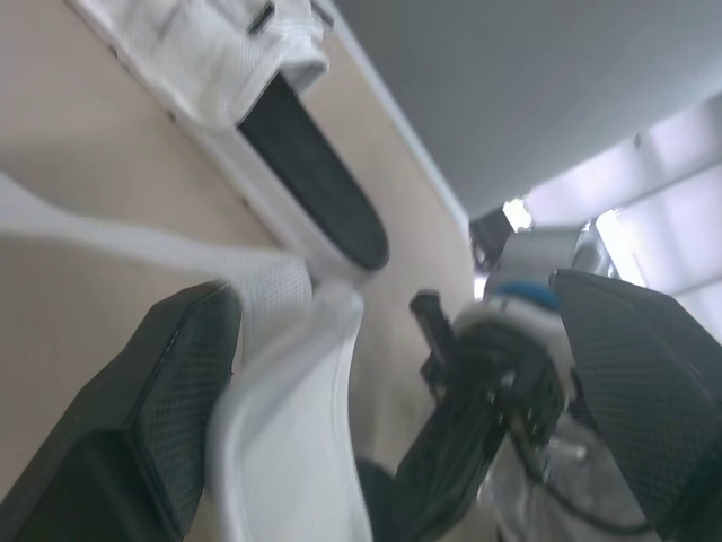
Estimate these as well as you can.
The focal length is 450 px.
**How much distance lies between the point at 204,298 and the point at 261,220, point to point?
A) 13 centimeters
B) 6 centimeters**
A

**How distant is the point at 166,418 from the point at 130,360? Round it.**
1 centimeter

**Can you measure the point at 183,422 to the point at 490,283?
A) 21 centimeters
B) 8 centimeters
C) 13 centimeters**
A

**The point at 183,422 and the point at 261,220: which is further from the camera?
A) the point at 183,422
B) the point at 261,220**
B

